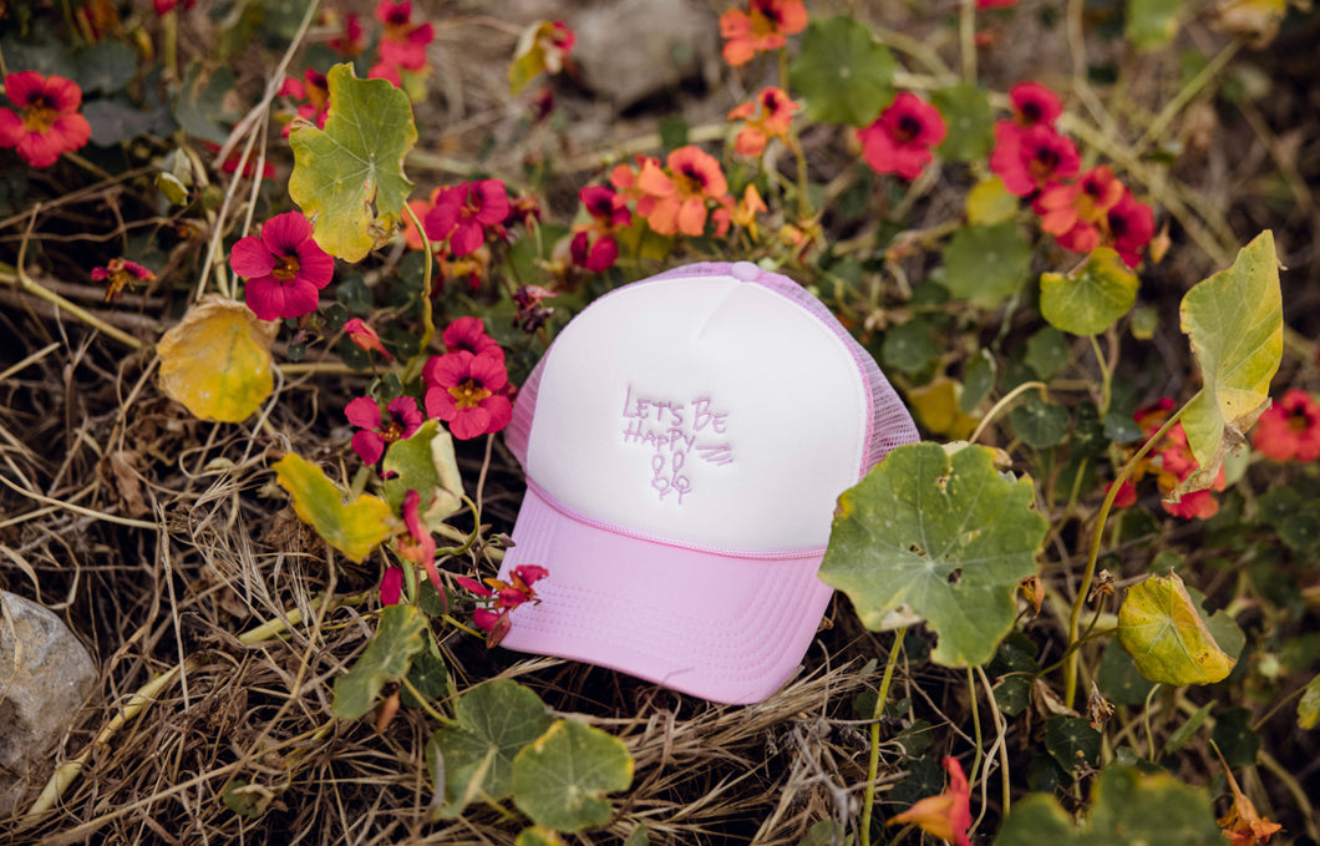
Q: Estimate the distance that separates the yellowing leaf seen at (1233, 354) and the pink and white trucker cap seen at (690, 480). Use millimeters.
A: About 286 mm, straight-line.
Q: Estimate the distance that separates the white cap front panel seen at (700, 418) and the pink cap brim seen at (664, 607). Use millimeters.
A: About 96 mm, straight-line.
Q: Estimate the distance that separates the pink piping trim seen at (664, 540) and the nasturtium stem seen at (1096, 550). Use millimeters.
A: About 227 mm, straight-line.
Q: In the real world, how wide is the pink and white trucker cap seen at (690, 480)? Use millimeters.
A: I'd put it at 167 mm.
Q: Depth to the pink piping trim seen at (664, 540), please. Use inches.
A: I'd estimate 21.9 in.
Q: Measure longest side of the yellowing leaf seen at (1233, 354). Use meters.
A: I'd put the yellowing leaf seen at (1233, 354) at 0.132 m.
